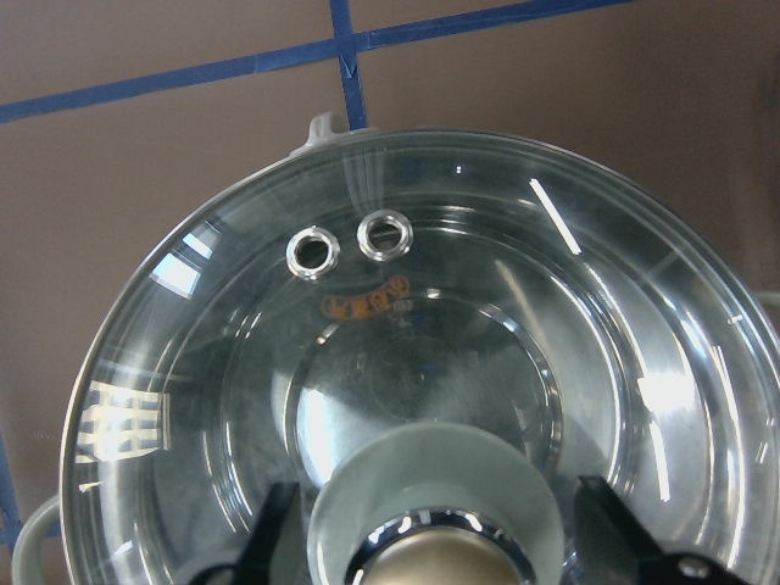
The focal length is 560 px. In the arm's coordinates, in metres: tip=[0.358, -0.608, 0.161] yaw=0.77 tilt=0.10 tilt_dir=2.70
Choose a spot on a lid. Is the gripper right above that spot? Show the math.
Lid: pixel (385, 280)
Going straight down, the gripper lands at: (435, 500)
Error right in the picture ≈ -0.018 m
Error up in the picture ≈ 0.063 m
Picture right, in the arm's axes = (cos(yaw), sin(yaw)) = (cos(0.77), sin(0.77)) = (0.718, 0.696)
Picture up, in the arm's axes = (-sin(yaw), cos(yaw)) = (-0.696, 0.718)
Move = error right × picture right + error up × picture up = -0.018 × (0.718, 0.696) + 0.063 × (-0.696, 0.718) = (-0.057, 0.033) m
Target = tip + move = (0.358, -0.608) + (-0.057, 0.033) = (0.301, -0.575) m
Distance to move = √((-0.057)² + 0.033²) = 0.066 m
Lined up (within 0.02 m)? 0.066 ≥ 0.02, so no
